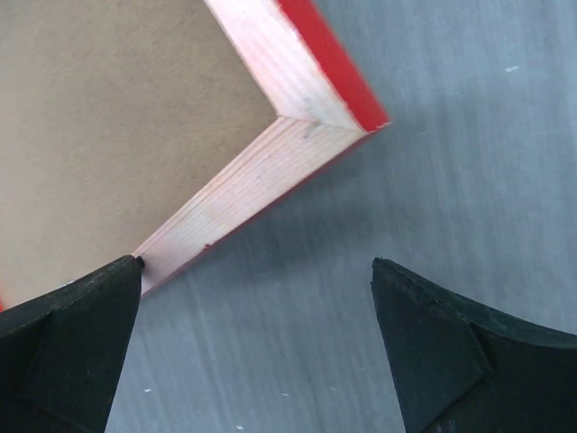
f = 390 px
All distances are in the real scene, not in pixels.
Input: Distance between the point at (337, 26) and the point at (376, 396) please
Roughly is fine.
Output: 18 cm
Input: Distance between the point at (201, 225) and the point at (484, 406) please
Roughly is fine.
Output: 11 cm
Input: Distance between the point at (109, 102) and the point at (54, 339) please
Roughly is fine.
Output: 17 cm
